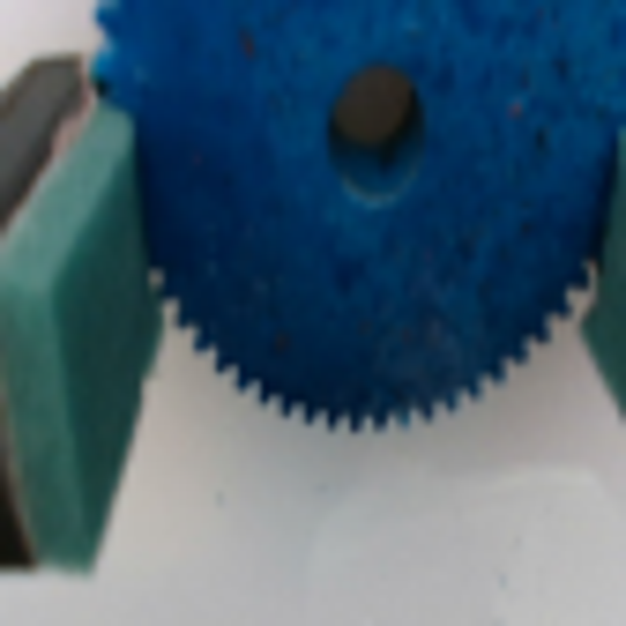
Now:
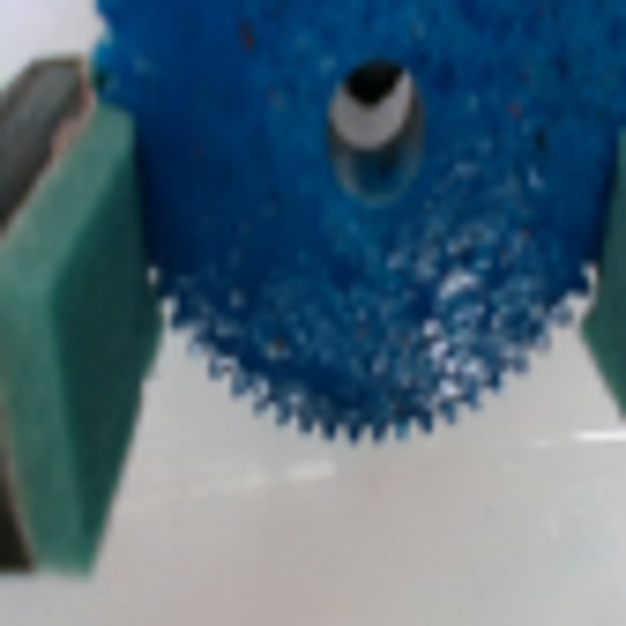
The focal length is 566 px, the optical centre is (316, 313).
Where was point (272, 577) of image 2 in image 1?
out of view
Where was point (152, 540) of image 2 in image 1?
out of view
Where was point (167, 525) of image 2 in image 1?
out of view
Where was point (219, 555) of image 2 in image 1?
out of view
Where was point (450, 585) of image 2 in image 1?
out of view
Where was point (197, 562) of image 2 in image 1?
out of view
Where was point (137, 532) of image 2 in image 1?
out of view
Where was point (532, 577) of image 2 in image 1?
out of view
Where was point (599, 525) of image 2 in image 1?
out of view
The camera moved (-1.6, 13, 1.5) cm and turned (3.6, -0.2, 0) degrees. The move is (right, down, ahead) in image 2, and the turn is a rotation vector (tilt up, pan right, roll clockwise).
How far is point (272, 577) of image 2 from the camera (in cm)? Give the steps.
Match in image 1: out of view, so can't triangulate
Estimated depth ≈ 37.2 cm
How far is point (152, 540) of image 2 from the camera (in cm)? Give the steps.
Match in image 1: out of view, so can't triangulate
Estimated depth ≈ 35.9 cm
